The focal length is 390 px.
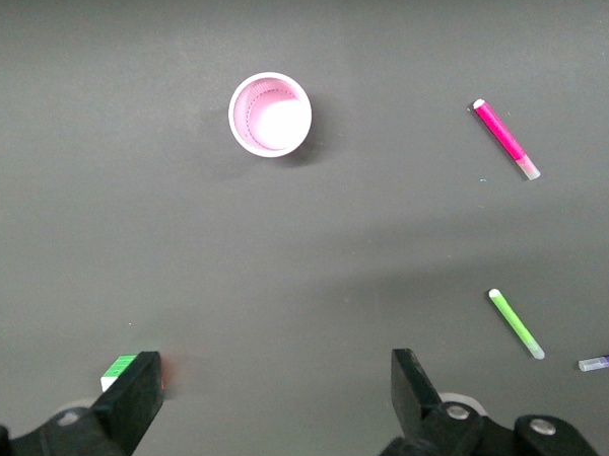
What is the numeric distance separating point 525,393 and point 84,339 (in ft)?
2.228

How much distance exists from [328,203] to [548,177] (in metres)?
0.306

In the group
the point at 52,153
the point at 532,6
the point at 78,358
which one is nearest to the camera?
the point at 532,6

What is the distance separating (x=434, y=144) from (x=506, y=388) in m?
0.394

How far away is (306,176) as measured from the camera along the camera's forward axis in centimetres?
53.9

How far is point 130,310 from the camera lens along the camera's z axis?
0.578m

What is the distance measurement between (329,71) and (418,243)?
0.265 m

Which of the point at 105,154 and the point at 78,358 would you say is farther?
the point at 78,358

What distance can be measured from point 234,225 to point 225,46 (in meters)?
0.237

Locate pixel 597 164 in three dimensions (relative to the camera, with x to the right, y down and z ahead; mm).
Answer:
(402, -87, 537)

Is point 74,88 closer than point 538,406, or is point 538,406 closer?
point 74,88

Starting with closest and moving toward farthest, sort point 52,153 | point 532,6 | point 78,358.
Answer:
1. point 532,6
2. point 52,153
3. point 78,358

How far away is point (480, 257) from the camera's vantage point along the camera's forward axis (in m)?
0.563

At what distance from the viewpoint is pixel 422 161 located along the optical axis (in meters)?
0.535

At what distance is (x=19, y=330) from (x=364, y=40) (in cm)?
64.7

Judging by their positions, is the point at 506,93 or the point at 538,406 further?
the point at 538,406

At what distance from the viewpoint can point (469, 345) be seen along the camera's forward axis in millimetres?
590

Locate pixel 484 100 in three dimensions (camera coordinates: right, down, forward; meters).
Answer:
(0.239, -0.169, 0.519)

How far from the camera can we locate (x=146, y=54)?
19.90 inches

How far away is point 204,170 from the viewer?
1.762 ft

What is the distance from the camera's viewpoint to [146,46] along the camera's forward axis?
1.652ft

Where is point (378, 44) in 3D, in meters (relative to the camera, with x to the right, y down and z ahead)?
(0.095, -0.237, 0.504)

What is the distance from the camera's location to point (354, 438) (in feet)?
2.044
